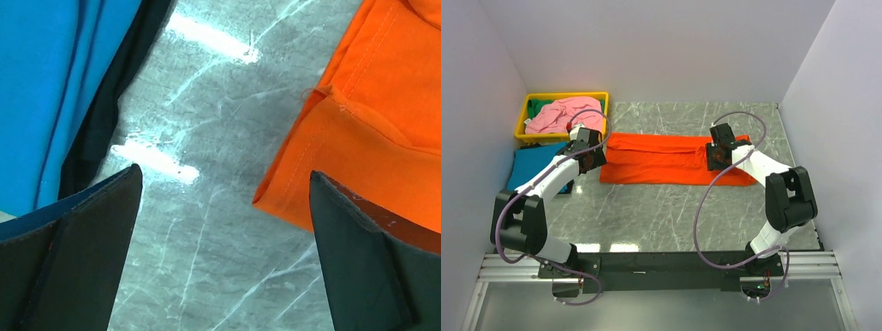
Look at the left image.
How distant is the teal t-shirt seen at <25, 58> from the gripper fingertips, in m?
0.127 m

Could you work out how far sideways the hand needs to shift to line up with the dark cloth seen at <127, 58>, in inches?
Left by 2.5 in

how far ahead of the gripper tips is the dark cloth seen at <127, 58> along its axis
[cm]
8.9 cm

